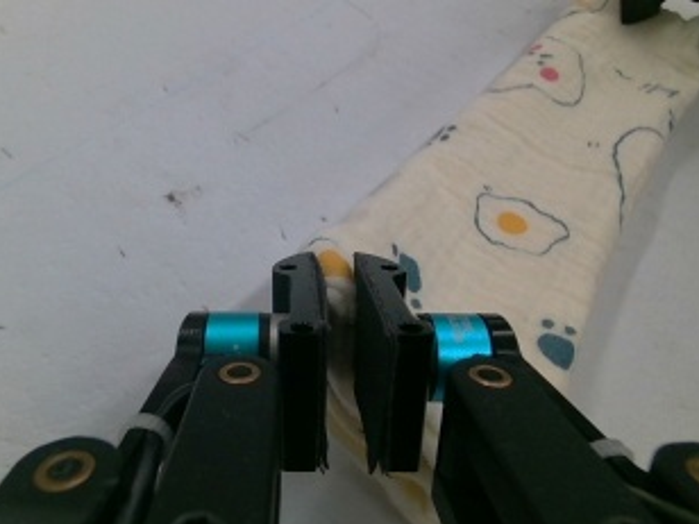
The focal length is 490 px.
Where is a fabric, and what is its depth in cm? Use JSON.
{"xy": [498, 212], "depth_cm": 16.9}
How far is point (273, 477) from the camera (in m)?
0.054
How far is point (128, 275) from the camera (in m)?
0.148
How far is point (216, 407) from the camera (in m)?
0.063
